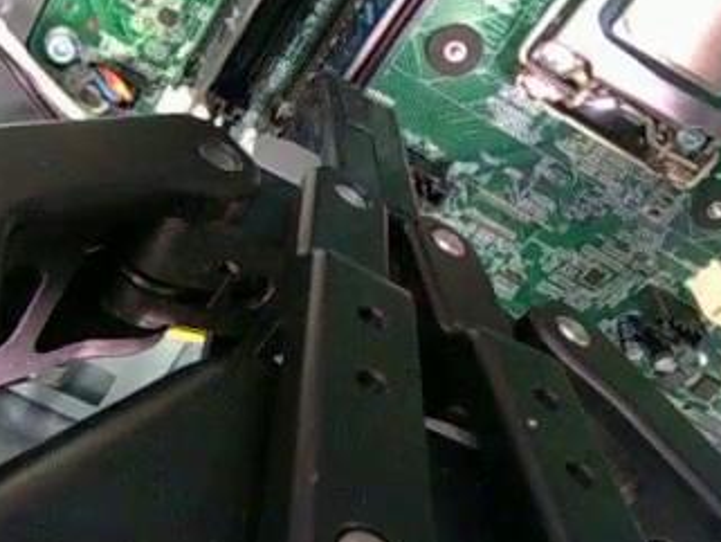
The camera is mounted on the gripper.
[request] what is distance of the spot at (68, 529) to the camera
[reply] Approx. 6.5 cm
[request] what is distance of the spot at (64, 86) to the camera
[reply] Approx. 18.9 cm
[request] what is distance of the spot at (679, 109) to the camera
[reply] Approx. 19.5 cm
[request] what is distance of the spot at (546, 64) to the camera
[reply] Approx. 19.2 cm
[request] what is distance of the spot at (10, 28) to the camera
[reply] Approx. 18.9 cm
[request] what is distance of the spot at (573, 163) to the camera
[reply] Approx. 20.8 cm
